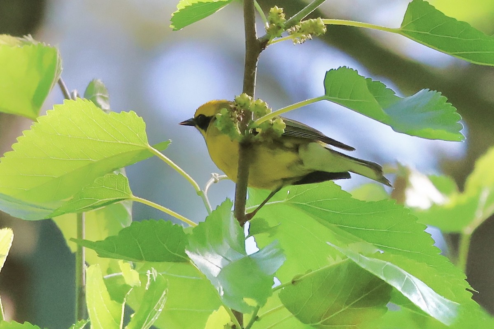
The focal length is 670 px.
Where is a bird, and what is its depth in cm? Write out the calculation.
Location: (281, 154)
Edge pixels: (180, 123), (390, 182)
Size in pixels = √((390 − 180)² + (182 − 123)²) = 218 px
Real size ≈ 12.7 cm
Depth = focal length × real size / size in pixels = 670 × 12.7 / 218 = 39.0 cm
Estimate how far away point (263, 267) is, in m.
0.236
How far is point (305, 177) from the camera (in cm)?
39.2
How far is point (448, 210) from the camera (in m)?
0.385
